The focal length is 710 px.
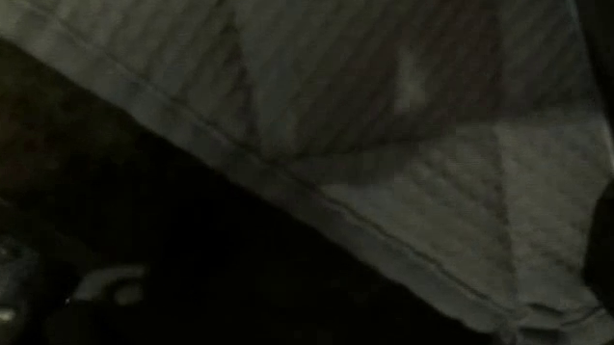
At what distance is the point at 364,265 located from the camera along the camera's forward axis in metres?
0.166

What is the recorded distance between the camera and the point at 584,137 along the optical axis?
0.160 metres

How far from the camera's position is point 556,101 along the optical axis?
0.156 m

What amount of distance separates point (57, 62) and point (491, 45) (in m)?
0.087

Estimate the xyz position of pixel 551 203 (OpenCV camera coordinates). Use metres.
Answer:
(0.055, 0.007, 0.164)

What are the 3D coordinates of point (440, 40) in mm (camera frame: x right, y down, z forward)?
(27, -27, 146)

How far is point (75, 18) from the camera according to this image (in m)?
0.129

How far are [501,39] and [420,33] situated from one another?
1.8cm

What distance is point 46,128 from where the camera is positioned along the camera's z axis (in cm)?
14.4

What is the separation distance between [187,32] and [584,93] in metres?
0.087

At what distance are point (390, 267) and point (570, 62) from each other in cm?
5.9

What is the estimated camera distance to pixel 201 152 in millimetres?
145

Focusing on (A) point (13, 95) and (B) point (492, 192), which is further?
(B) point (492, 192)

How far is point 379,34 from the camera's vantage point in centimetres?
14.3

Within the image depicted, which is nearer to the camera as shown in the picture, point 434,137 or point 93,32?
point 93,32

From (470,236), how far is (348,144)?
0.123 feet

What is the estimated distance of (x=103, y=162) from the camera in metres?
0.149

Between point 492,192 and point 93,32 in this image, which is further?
point 492,192

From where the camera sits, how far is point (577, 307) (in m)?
0.175

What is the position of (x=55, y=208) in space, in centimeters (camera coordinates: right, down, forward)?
(-5.5, 0.8, 15.1)
